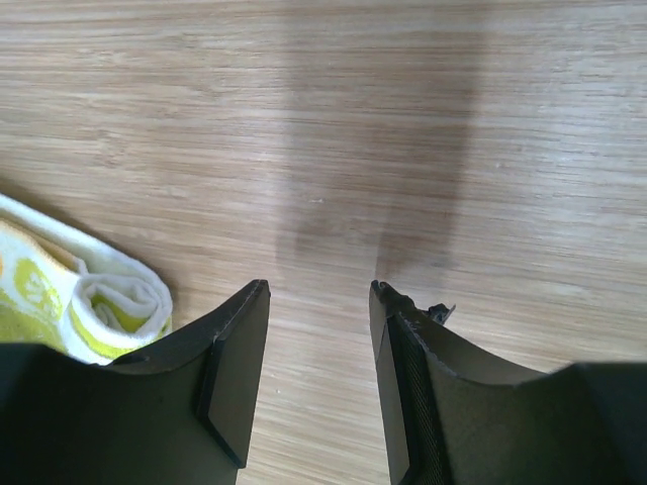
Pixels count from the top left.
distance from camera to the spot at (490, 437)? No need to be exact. 5 centimetres
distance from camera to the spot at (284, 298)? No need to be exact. 18 centimetres
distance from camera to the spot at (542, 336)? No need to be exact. 15 centimetres
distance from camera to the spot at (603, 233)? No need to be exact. 12 centimetres
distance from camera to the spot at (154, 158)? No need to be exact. 16 centimetres
